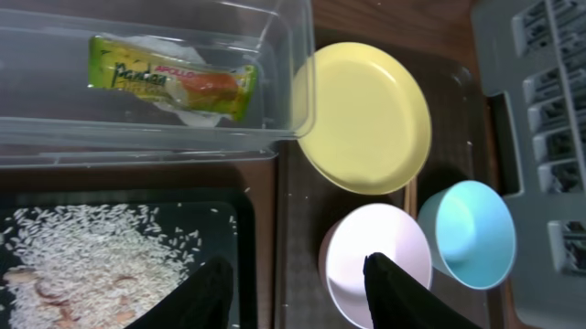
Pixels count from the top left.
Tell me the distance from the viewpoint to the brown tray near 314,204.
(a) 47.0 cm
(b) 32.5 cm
b
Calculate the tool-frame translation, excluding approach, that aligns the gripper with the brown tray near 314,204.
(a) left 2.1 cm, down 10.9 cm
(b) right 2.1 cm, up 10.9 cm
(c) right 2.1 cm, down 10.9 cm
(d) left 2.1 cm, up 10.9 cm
c
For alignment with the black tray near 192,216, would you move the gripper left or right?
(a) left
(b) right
a
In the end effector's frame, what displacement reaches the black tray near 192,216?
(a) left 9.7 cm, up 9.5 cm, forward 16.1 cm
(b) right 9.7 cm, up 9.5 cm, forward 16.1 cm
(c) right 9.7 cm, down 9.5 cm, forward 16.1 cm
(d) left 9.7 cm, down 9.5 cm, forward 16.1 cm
d
